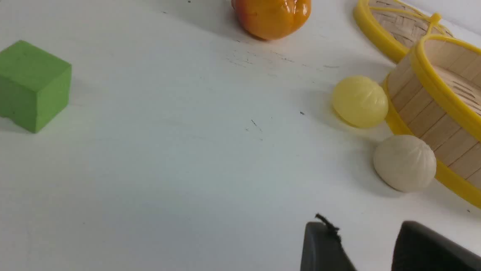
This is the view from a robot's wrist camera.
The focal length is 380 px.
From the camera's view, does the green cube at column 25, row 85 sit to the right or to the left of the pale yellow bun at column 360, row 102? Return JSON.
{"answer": "left"}
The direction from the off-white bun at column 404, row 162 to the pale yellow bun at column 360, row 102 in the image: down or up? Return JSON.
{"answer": "up"}
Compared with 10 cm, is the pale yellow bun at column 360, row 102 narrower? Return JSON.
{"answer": true}
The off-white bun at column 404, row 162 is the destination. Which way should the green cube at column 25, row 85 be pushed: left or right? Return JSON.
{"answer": "right"}
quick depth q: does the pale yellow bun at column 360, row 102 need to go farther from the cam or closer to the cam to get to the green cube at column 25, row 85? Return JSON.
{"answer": "closer"}
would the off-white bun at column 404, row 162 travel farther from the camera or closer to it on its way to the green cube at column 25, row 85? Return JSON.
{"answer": "closer"}
